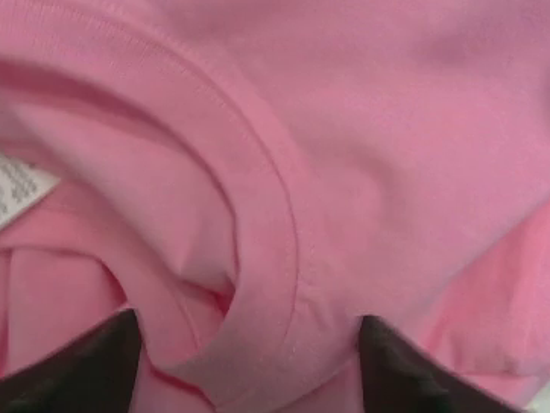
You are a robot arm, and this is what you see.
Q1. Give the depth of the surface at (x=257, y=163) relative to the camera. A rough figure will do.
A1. about 7 in

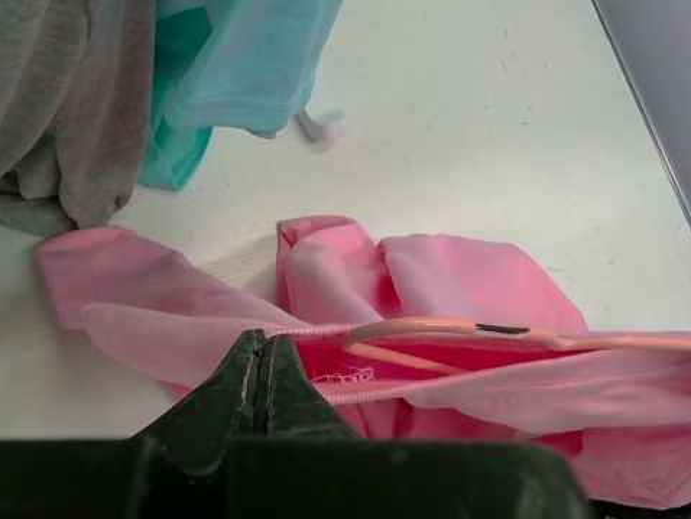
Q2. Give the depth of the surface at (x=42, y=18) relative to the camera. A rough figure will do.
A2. about 6 in

